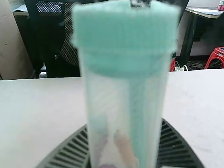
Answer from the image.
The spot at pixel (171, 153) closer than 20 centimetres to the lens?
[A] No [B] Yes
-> B
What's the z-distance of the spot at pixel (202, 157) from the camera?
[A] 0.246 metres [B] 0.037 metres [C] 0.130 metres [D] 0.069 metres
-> A
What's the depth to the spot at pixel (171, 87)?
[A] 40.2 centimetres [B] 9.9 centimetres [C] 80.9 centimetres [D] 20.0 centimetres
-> A
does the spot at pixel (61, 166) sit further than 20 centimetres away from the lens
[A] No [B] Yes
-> A
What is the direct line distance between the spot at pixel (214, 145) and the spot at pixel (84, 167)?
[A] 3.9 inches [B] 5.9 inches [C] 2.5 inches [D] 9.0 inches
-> D
